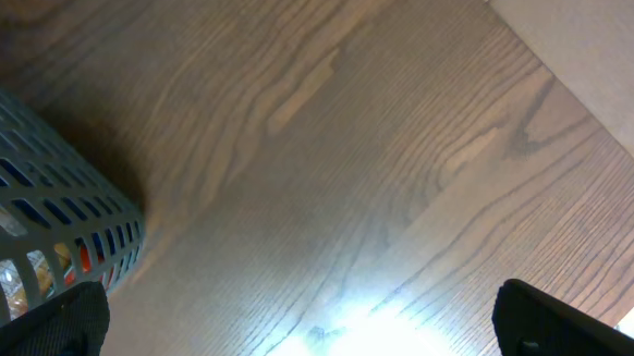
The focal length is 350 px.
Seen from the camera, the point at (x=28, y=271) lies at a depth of 0.162 meters.
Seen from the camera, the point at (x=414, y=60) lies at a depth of 0.400 meters.
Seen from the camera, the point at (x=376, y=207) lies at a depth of 0.403 meters.
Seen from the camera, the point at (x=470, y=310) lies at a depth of 0.418 meters.
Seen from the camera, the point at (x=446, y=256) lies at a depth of 0.413 meters.
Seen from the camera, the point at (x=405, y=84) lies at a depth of 0.400 meters.
